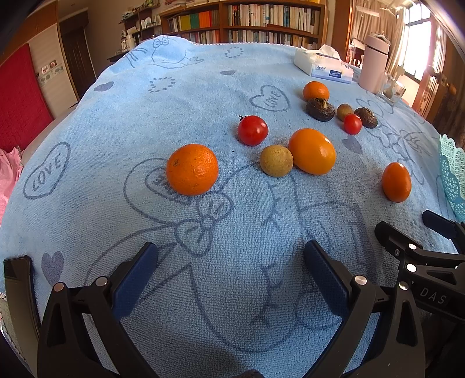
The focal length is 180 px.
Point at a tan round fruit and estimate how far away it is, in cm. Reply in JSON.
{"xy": [276, 160], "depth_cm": 13.0}
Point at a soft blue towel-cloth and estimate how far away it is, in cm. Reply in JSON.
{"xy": [231, 301], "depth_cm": 9.0}
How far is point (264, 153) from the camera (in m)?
0.134
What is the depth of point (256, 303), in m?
0.088
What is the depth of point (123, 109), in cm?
19.7
